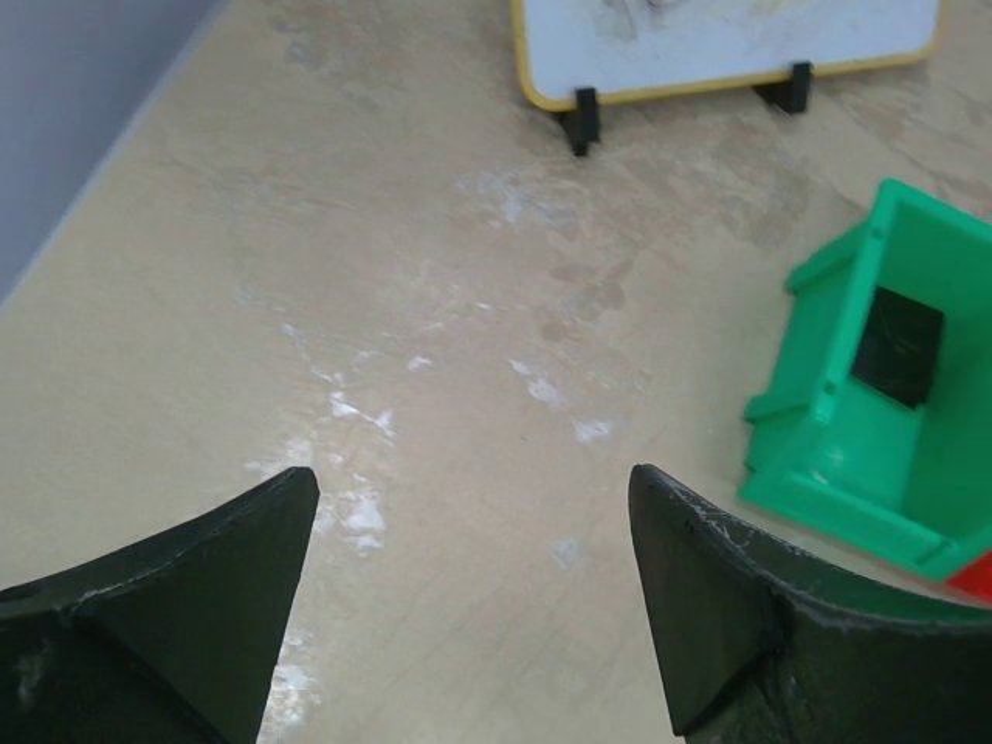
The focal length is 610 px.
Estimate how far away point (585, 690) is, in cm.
32.0
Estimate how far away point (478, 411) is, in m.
0.345
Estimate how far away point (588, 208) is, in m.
0.378
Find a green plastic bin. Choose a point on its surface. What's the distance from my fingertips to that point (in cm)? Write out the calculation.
Where the fingertips would meet: at (470, 479), depth ~ 14.8 cm
Green plastic bin: at (884, 471), depth ~ 36.1 cm
Ahead = object depth - fingertip depth = 36.1 - 14.8 = 21.3 cm
Right of the fingertips ~ 23.8 cm
Down from the fingertips ~ 3.2 cm
Straight-line distance = sqrt(ahead**2 + right**2 + down**2) = sqrt(21.3**2 + 23.8**2 + 3.2**2) = 32.1 cm
